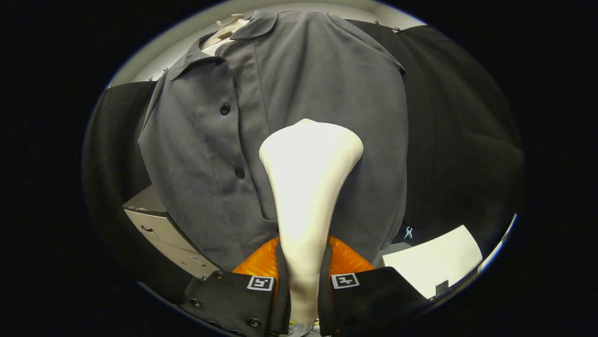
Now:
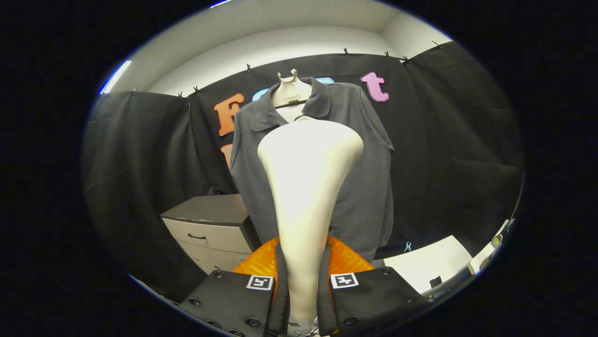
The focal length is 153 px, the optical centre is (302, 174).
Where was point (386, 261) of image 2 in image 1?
[386, 258]
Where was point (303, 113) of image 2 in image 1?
[232, 39]
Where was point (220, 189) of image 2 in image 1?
hidden
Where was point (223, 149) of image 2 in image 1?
hidden
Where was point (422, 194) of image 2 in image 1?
[427, 172]
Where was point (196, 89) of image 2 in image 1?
[168, 70]
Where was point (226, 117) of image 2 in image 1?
hidden
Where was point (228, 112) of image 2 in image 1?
hidden
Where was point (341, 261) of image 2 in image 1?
on the gripper
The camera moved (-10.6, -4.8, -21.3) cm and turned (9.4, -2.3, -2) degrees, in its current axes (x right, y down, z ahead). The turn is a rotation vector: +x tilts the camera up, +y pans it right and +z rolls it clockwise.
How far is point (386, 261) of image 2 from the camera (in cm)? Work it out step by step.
Match in image 1: (386, 258)
Lens distortion: too large to triangulate
Depth by eye ≈ 62.9 cm
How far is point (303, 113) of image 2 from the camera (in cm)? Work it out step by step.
Match in image 1: (232, 39)
Lens distortion: too large to triangulate
Depth by eye ≈ 38.1 cm
